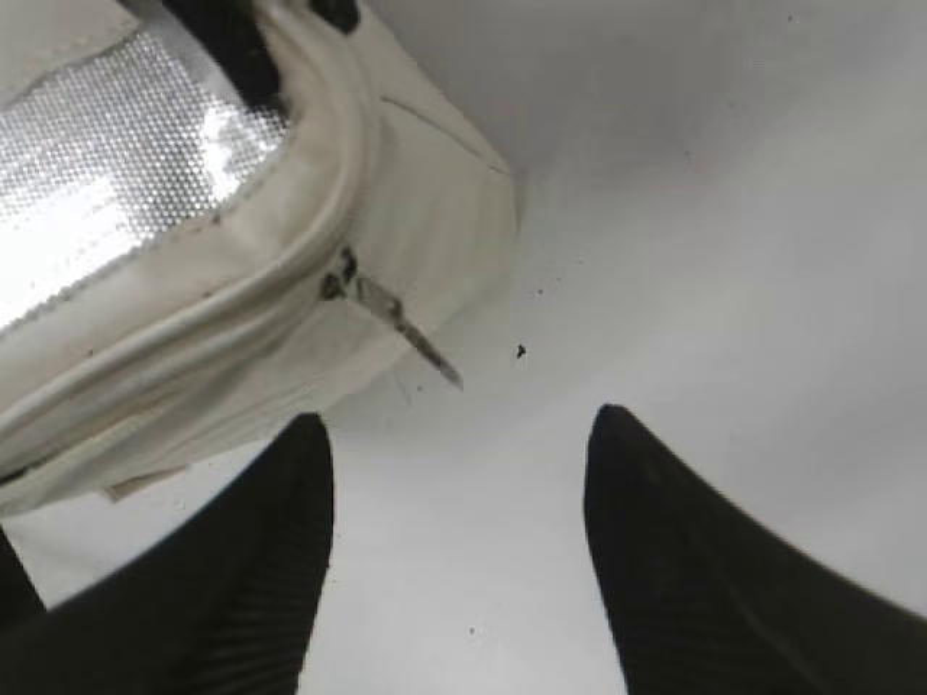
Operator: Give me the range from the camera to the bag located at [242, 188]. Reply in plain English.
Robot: From the lens, the bag located at [242, 188] is about 11.5 cm away.
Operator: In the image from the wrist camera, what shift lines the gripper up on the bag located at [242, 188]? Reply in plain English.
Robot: The in-plane displacement between the gripper axis and the bag located at [242, 188] amounts to 3.5 cm left and 4.5 cm up.
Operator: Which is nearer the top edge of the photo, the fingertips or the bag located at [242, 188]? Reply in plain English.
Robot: The bag located at [242, 188] is closer to the top edge than the fingertips.
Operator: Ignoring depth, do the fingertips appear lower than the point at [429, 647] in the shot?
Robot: No.
